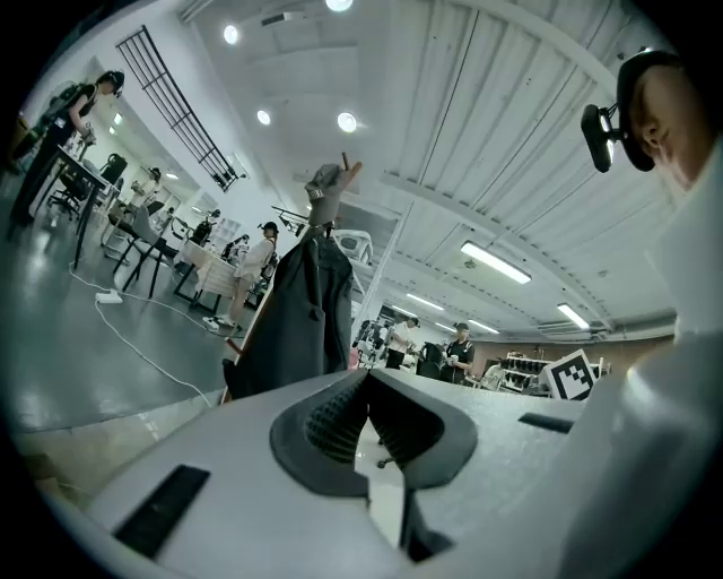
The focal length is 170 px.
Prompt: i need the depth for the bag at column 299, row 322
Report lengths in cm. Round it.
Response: roughly 35 cm

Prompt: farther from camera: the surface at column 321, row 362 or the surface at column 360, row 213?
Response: the surface at column 360, row 213

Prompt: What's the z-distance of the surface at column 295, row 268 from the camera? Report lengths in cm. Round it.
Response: roughly 38 cm

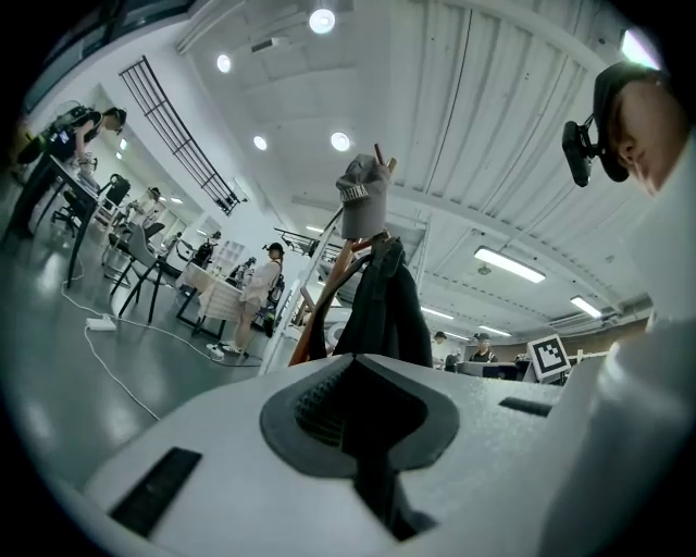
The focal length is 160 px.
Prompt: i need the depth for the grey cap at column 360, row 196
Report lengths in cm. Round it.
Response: roughly 36 cm

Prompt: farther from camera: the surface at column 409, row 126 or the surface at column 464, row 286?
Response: the surface at column 464, row 286

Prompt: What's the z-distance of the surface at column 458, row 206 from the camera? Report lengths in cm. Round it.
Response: roughly 168 cm

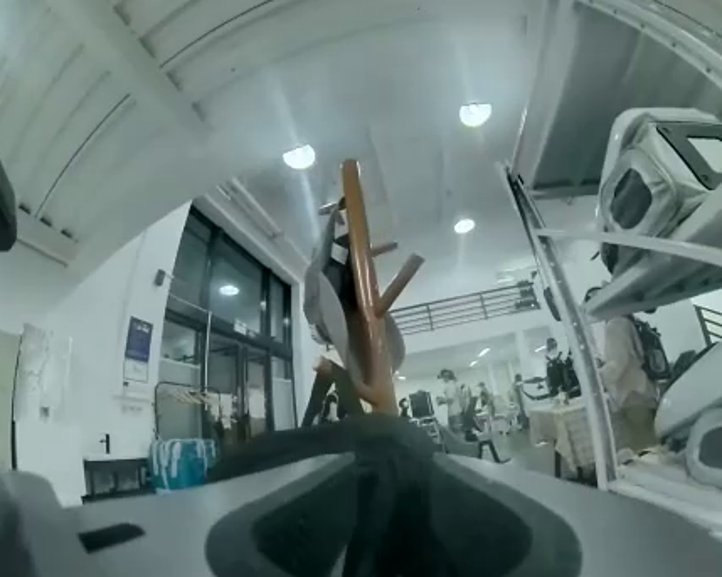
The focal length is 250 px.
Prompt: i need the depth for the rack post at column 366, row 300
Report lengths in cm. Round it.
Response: roughly 33 cm

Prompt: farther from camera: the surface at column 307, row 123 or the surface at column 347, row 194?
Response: the surface at column 307, row 123

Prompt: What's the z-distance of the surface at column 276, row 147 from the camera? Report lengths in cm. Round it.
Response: roughly 133 cm

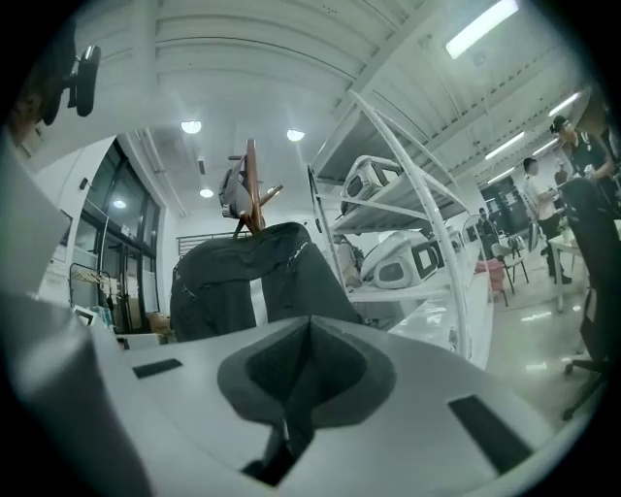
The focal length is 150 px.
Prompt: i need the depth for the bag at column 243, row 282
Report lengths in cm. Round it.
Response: roughly 25 cm

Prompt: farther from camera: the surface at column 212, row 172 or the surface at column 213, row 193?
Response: the surface at column 213, row 193

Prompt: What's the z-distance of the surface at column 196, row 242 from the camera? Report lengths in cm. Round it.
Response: roughly 495 cm

